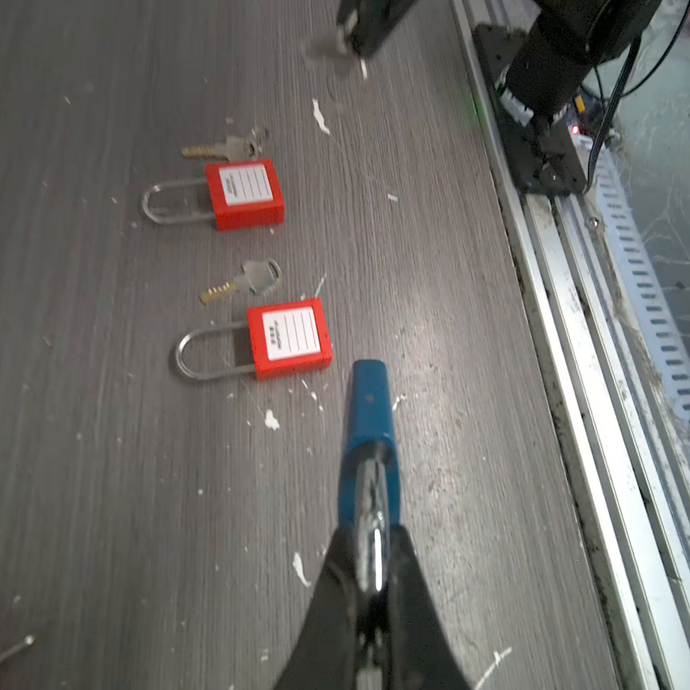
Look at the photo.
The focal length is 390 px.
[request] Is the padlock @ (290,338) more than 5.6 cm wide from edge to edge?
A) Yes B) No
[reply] B) No
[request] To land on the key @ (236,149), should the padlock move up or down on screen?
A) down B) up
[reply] B) up
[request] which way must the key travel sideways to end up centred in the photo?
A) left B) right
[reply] B) right
